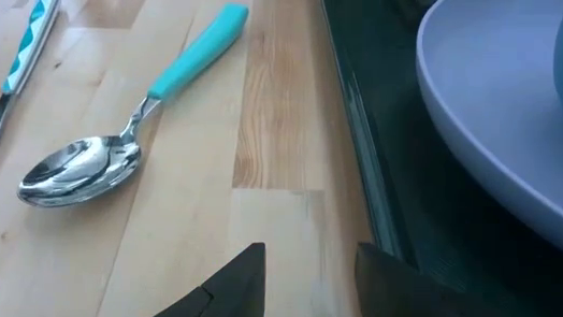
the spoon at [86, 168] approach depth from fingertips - 5cm
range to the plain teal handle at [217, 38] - 23cm
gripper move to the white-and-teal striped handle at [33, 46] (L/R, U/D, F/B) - 17cm left / 7cm up / 15cm forward
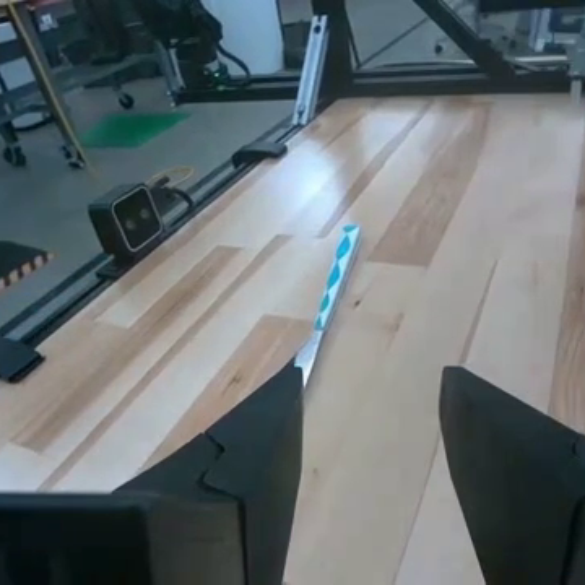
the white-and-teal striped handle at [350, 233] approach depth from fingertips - 30cm
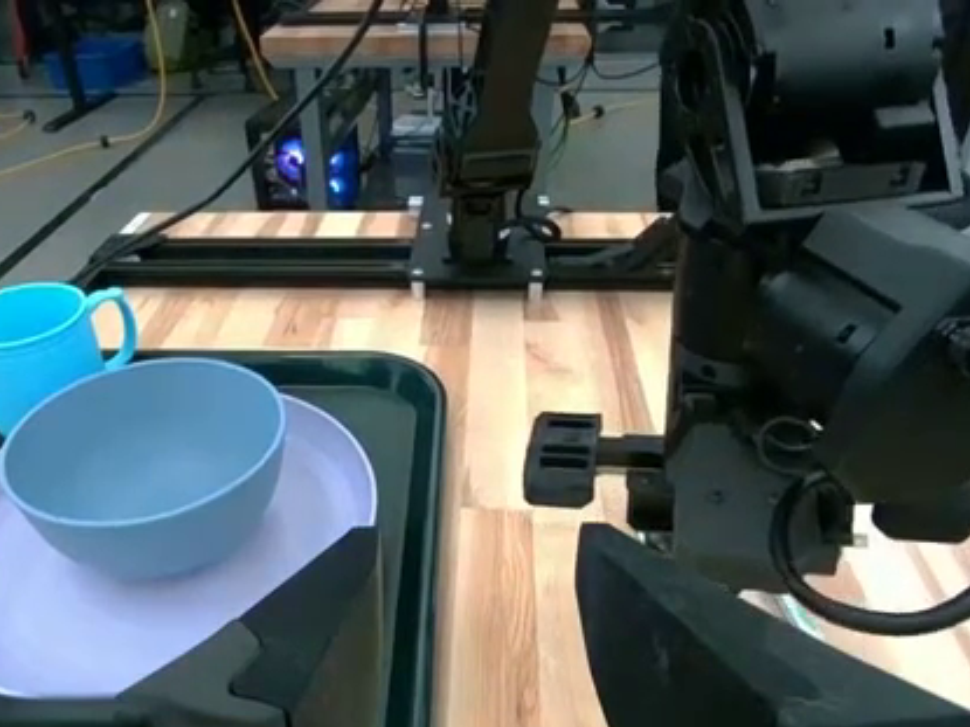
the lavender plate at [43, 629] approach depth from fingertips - 22cm
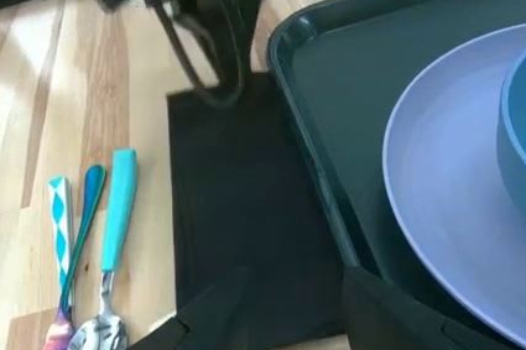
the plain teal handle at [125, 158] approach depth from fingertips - 23cm
